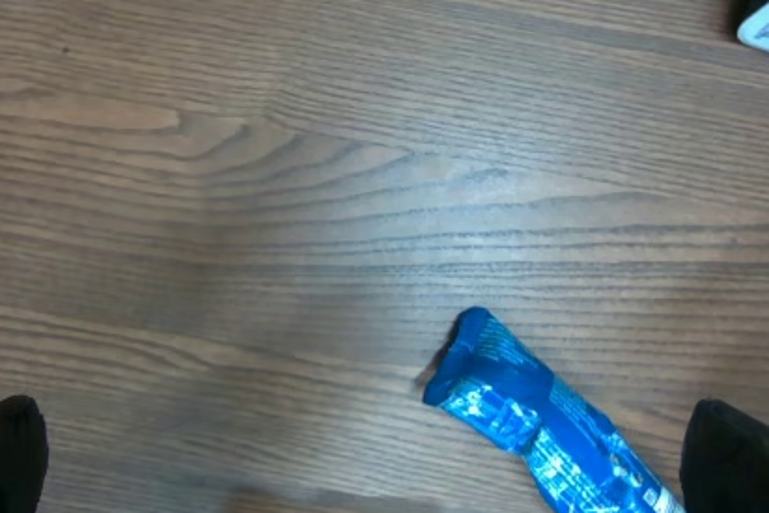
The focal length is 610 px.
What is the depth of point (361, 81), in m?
0.35
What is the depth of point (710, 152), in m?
0.35
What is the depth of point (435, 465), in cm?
33.7
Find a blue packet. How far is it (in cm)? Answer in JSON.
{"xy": [493, 385], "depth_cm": 30.8}
